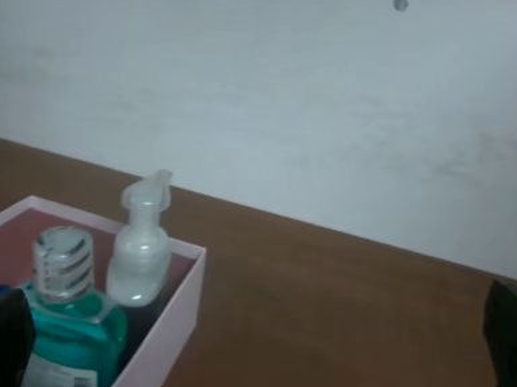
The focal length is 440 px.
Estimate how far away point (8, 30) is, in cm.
71.4
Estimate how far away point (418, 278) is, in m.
0.582
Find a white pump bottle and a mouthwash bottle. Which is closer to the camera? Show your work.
White pump bottle: pixel (137, 267), depth ≈ 33.2 cm
Mouthwash bottle: pixel (80, 322), depth ≈ 25.0 cm
Compare the depths: 25.0 < 33.2
Closer: mouthwash bottle
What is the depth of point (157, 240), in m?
0.340
